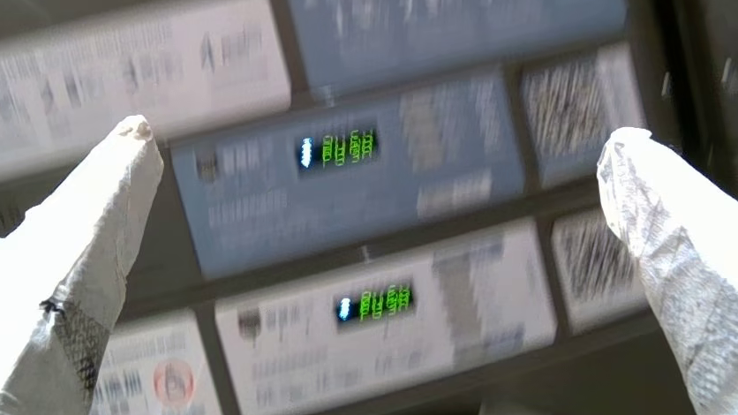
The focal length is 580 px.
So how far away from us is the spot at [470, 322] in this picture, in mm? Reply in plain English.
Seen from the camera, the spot at [470, 322] lies at a depth of 482 mm.
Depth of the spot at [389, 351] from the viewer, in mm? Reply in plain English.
The depth of the spot at [389, 351] is 474 mm.
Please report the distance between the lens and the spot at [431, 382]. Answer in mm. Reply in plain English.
From where the picture was taken, the spot at [431, 382] is about 487 mm away.
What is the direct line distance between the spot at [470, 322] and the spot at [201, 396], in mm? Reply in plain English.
The spot at [201, 396] lies at a distance from the spot at [470, 322] of about 223 mm.
